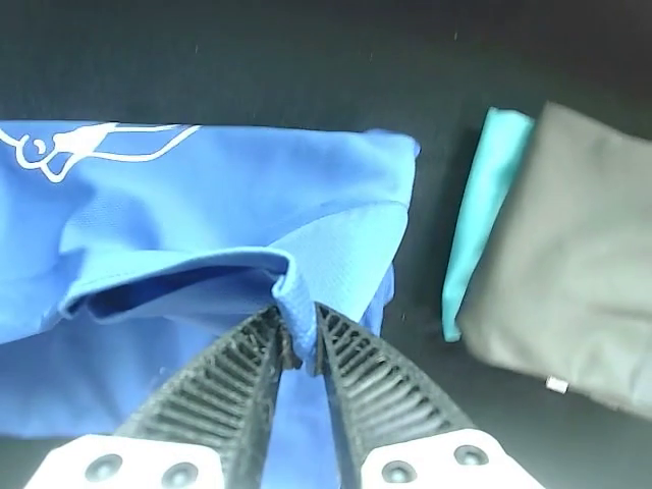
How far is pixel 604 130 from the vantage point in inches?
10.49

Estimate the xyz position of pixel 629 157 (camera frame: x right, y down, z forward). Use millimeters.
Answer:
(171, -45, 260)

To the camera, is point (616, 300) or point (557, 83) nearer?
point (616, 300)

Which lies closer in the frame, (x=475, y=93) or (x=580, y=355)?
(x=580, y=355)

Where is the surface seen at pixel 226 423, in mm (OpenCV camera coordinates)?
(-18, 35, 89)

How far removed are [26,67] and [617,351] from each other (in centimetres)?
38.2

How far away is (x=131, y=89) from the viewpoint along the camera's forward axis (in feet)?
0.984

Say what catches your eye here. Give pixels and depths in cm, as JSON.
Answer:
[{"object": "teal shirt", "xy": [484, 204], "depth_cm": 28.5}, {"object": "folded grey shirt", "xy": [571, 286], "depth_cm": 24.3}]

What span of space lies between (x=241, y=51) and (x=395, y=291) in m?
0.188

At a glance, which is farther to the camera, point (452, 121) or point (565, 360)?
point (452, 121)

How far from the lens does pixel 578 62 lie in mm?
328

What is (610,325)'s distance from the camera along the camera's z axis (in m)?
0.238

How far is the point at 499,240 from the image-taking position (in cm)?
26.3

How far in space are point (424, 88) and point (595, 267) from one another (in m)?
0.157

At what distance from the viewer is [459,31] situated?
1.060 feet

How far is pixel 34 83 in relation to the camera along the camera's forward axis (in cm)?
29.5

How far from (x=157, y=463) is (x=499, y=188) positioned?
0.257m

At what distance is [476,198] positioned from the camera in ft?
0.947
